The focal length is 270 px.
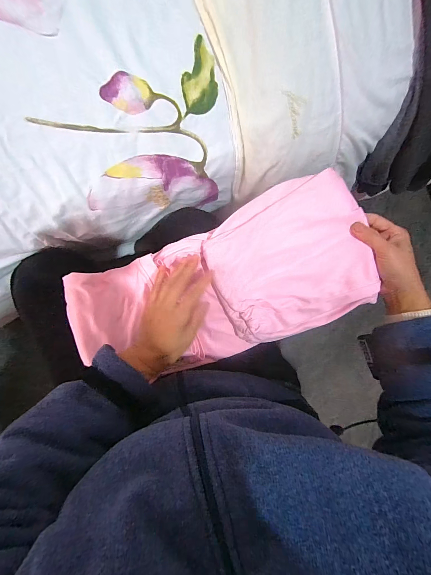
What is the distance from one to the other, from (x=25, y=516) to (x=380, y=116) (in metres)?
0.652

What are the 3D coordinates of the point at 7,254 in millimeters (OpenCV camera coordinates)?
(-299, -47, 383)

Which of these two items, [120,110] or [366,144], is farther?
[366,144]

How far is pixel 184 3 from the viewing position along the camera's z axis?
32.9 cm

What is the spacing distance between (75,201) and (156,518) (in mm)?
363

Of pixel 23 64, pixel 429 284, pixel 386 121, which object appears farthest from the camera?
pixel 429 284

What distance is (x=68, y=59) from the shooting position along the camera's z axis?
0.314m

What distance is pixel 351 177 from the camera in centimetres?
53.2

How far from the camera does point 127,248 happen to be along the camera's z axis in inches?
23.62

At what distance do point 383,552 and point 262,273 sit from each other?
0.298 m

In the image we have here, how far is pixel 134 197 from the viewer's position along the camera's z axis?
396 millimetres

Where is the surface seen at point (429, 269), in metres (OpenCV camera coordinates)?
(0.889, -0.077, 1.110)

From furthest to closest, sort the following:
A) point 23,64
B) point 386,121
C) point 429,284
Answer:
point 429,284
point 386,121
point 23,64

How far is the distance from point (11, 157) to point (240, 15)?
0.331m

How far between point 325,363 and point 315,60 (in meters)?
0.853

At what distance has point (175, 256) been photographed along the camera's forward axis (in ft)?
1.340

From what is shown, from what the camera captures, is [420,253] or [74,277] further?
[420,253]

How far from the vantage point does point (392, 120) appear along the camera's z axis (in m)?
0.435

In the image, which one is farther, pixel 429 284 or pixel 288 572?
pixel 429 284

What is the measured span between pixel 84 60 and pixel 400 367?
55.7 cm

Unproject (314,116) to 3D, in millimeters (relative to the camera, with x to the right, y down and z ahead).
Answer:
(142, -244, 382)

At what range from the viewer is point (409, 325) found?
355 mm

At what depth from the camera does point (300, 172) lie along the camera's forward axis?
1.453ft
